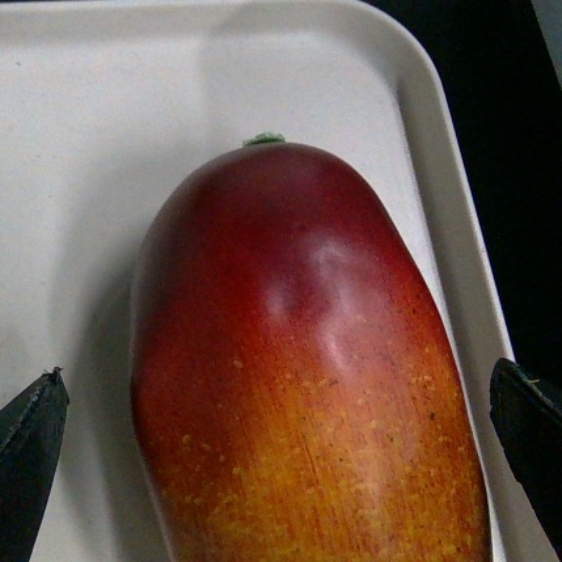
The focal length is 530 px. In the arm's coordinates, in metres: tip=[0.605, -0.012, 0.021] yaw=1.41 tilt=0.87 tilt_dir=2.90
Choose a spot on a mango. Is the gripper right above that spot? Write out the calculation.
Mango: at (308, 367)
Where the gripper would land: (273, 376)
Gap right in the picture ~ 0.000 m
Gap up in the picture ~ -0.001 m
Picture right, in the arm's axes = (cos(yaw), sin(yaw)) = (cos(1.41), sin(1.41)) = (0.160, 0.987)
Picture up, in the arm's axes = (-sin(yaw), cos(yaw)) = (-0.987, 0.160)
Move = gap right * picture right + gap up * picture up = 0.000 * (0.160, 0.987) + (-0.001) * (-0.987, 0.160) = (0.001, 0.000) m
Target = tip + move = (0.605, -0.012) + (0.001, 0.000) = (0.606, -0.012) m
Length of the move = sqrt(0.001**2 + 0.000**2) = 0.001 m
Lined up (within 0.02 m)? 0.001 < 0.02, so yes
